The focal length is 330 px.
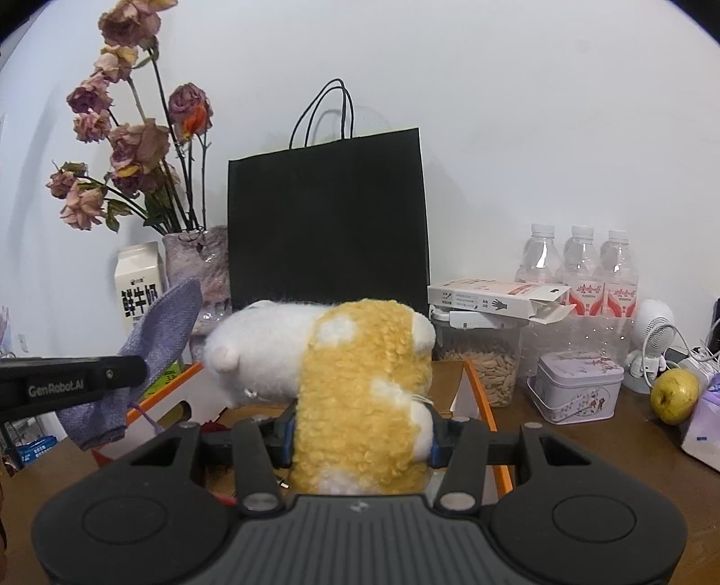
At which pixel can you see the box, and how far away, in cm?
(484, 405), 26.1 cm

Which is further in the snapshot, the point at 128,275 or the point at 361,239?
the point at 128,275

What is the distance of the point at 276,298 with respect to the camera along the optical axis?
1.318ft

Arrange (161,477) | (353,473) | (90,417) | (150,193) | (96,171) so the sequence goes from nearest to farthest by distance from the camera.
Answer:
(161,477) → (353,473) → (90,417) → (150,193) → (96,171)

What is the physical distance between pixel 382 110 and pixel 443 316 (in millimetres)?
306

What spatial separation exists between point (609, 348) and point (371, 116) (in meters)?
0.469

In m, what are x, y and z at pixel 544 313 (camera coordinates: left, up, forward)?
(-0.186, 0.011, 0.304)

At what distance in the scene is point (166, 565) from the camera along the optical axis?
34mm

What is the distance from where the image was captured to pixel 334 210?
1.165ft

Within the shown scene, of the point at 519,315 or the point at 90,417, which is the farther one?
the point at 519,315

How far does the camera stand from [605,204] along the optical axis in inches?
14.30

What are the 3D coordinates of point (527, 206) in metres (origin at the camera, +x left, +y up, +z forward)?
(-0.229, 0.162, 0.399)

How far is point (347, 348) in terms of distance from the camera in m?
0.124

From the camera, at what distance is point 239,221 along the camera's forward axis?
38.8cm

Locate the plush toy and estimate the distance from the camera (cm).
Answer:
(360, 383), 11.1 cm

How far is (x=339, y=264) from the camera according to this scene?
37.0 centimetres

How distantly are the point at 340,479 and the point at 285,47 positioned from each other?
59.7 centimetres

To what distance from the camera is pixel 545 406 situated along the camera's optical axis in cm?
33.8

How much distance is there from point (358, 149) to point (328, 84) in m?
0.194
